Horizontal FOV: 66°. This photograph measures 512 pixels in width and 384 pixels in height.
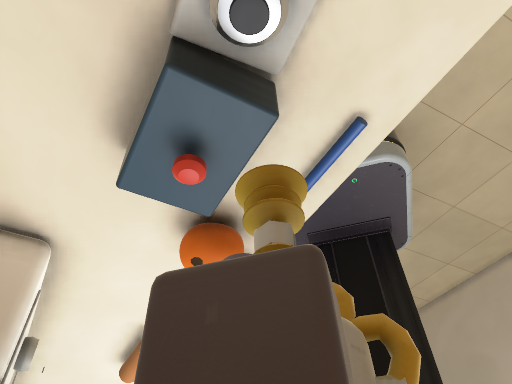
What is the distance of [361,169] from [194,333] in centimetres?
127.2

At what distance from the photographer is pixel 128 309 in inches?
22.95

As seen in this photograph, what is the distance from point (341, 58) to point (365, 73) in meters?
0.026

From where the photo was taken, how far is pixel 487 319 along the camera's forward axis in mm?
2069

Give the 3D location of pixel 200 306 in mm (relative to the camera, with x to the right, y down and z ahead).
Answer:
(-9, 18, 63)

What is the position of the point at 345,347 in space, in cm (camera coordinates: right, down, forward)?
(1.5, 2.6, 6.5)

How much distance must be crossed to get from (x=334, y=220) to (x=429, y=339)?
1.388m

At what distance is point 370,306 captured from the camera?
130.3cm

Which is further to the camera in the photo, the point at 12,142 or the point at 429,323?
the point at 429,323

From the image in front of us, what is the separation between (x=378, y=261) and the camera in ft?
4.618

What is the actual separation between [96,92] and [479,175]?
1.720 m

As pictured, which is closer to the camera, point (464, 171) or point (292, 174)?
point (292, 174)

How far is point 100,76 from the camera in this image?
317 mm

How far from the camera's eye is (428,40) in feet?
1.000

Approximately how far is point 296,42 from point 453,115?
1.346m

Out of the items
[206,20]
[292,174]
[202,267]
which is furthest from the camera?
[206,20]

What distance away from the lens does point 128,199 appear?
41.8 centimetres

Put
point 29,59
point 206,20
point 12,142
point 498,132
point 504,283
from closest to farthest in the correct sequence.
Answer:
point 206,20
point 29,59
point 12,142
point 498,132
point 504,283

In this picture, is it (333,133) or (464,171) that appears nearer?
(333,133)

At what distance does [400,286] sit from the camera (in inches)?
52.02

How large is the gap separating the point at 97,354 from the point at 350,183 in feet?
3.033

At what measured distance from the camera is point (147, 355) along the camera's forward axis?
6.0cm

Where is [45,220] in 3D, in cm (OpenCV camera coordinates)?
(-23.5, 3.2, 43.8)
